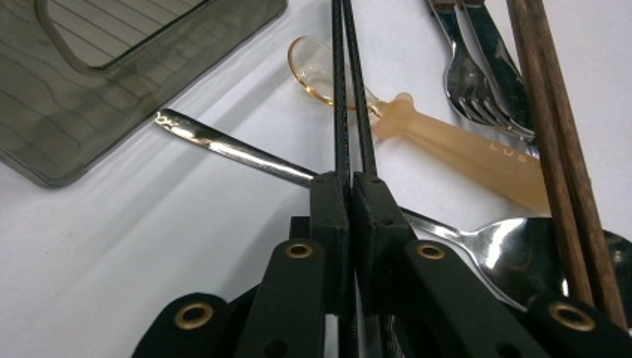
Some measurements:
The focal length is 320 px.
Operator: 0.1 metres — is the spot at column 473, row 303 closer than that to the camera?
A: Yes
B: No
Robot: A
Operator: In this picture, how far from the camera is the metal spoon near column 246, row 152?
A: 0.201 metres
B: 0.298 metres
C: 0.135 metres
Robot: C
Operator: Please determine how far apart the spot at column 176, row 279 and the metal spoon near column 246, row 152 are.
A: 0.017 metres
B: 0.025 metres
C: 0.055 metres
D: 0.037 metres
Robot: C
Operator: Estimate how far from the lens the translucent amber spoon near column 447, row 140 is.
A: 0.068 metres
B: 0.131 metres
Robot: B
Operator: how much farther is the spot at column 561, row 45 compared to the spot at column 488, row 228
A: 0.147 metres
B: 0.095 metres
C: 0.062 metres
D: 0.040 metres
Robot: C
